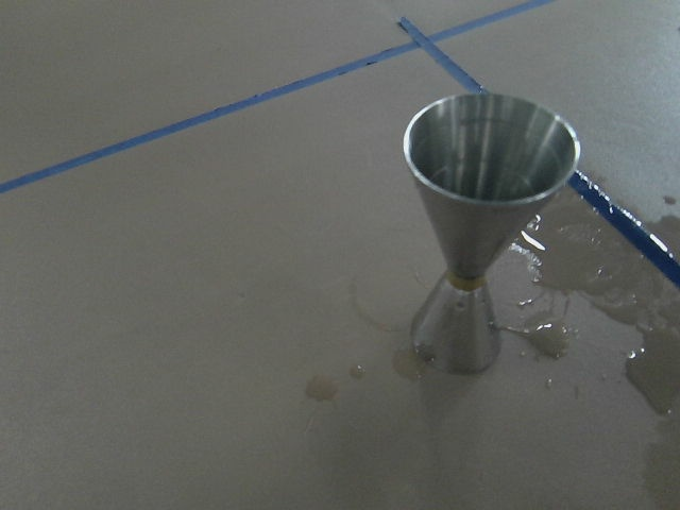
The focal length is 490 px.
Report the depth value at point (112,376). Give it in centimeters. Around 24 centimeters.
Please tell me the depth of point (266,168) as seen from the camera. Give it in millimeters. Somewhere near 314 millimeters.
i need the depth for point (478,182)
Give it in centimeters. The depth is 17 centimeters.
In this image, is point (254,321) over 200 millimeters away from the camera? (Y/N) Y
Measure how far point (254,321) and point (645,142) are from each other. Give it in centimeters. The distance is about 25 centimeters.
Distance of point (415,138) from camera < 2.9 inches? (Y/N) N
